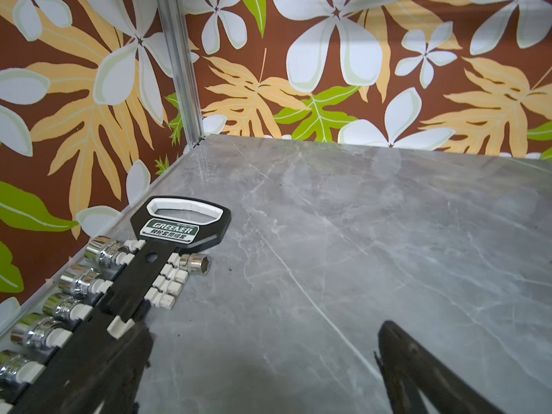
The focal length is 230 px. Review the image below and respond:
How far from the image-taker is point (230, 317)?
224 mm

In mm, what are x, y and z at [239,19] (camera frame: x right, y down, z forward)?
(-73, -348, 452)

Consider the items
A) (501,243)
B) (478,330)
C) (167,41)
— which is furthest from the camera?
(167,41)

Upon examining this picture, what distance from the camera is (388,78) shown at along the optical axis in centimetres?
46.7

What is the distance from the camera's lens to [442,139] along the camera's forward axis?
0.51 m

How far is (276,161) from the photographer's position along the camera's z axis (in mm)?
460

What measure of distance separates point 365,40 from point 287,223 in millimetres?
364

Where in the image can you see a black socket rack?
(149, 264)

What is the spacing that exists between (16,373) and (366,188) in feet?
1.45

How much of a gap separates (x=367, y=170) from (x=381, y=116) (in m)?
0.15

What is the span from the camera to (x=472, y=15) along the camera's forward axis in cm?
39.6

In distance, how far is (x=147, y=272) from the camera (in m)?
0.24

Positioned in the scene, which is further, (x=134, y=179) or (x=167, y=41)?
(x=167, y=41)

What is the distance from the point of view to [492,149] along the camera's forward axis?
0.51 metres

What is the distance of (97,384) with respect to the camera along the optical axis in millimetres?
64

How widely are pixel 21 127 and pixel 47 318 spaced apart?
20.3 centimetres

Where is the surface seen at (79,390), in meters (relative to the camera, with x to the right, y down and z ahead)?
(-0.053, 0.046, 0.060)

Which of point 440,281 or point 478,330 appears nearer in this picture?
point 478,330
